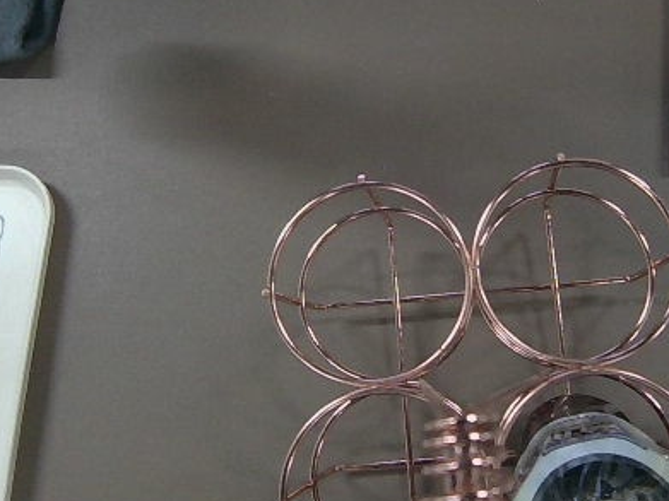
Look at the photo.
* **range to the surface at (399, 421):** 44.4 centimeters.
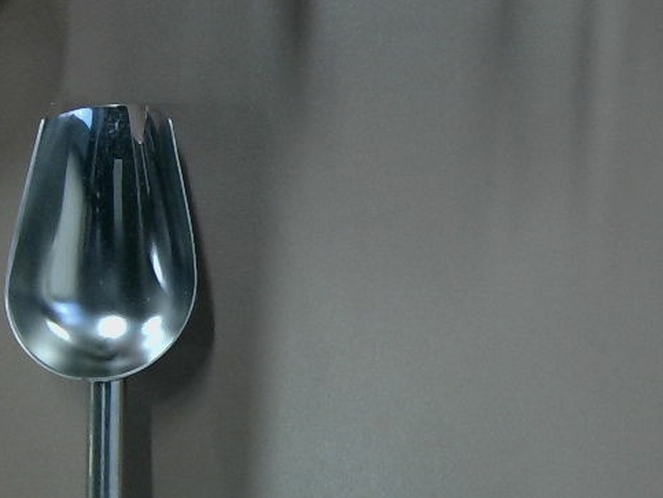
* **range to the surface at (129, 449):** 37.1 centimeters.
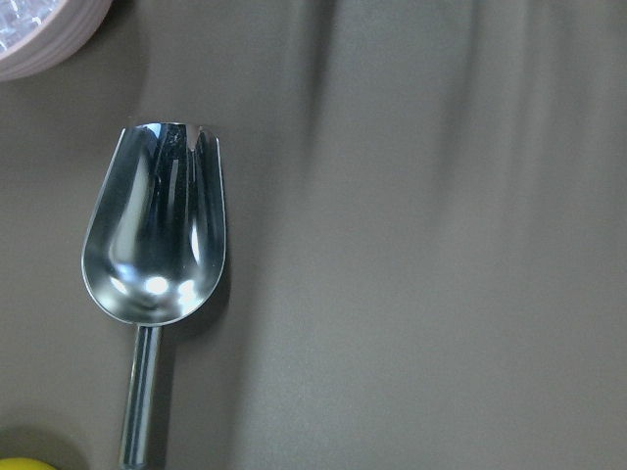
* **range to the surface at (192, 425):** 35.5 centimeters.
